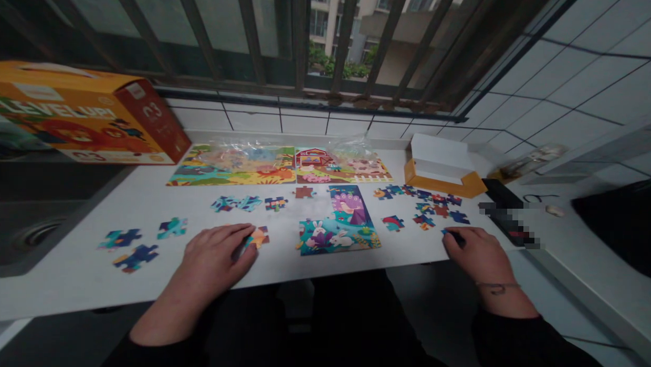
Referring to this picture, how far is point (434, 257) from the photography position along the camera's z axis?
350 mm

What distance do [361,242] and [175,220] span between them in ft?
1.284

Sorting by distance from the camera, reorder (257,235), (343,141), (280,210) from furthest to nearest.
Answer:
1. (343,141)
2. (280,210)
3. (257,235)

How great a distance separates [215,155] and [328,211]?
1.260 feet

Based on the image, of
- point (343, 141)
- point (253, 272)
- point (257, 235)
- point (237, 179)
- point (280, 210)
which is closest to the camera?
point (253, 272)

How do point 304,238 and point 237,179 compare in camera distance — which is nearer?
point 304,238

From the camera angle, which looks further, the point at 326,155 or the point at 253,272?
the point at 326,155

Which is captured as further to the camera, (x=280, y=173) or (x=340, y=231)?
(x=280, y=173)

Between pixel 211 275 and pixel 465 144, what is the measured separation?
0.864 m

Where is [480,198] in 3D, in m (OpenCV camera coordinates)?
(0.497, 0.062, 0.514)

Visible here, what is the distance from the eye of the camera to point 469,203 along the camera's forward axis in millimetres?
493

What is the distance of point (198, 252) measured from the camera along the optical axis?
267mm

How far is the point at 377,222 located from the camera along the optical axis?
406 mm

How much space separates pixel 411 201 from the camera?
475 millimetres

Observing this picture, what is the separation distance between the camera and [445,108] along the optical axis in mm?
550

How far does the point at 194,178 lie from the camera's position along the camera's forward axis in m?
0.449

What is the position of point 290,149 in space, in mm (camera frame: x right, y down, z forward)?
(-122, -158, 596)

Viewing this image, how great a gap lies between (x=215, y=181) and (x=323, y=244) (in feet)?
1.132

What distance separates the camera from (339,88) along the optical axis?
48.9cm

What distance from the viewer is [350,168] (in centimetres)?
55.3

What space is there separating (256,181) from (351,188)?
10.39 inches

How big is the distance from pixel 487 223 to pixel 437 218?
0.147m

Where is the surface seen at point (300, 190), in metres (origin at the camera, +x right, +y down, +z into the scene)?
(-0.066, 0.024, 0.460)
